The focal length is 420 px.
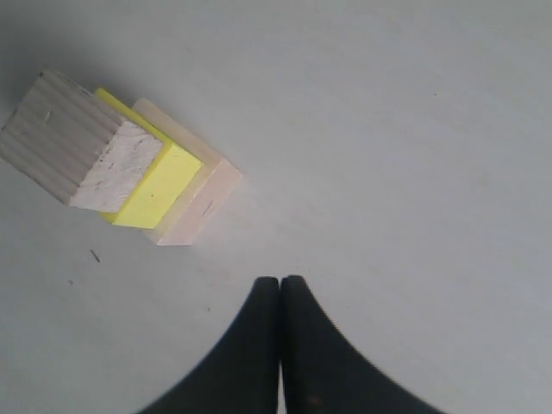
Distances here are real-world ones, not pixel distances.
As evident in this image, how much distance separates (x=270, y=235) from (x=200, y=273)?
0.07 metres

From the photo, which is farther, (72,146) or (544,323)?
(544,323)

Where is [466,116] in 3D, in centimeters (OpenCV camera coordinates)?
(16.4, -6.4, 36.8)

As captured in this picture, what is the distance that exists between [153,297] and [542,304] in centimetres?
32.4

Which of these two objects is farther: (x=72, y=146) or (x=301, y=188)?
(x=301, y=188)

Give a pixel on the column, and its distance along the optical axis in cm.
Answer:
(165,185), 27.3 cm

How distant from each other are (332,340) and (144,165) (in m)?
0.18

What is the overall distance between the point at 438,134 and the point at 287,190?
139 mm

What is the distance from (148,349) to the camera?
1.237 ft

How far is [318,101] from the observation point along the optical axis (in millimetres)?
385

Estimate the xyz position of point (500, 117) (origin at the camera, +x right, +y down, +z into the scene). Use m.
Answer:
(0.192, -0.062, 0.365)

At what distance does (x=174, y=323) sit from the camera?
1.238 ft

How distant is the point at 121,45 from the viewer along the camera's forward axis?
0.41 meters

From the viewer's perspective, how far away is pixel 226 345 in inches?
3.20

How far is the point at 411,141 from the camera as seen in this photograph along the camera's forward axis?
37.1 centimetres

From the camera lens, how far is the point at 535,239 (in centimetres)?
34.9

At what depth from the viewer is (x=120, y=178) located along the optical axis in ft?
0.74

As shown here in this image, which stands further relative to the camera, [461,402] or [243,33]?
[243,33]
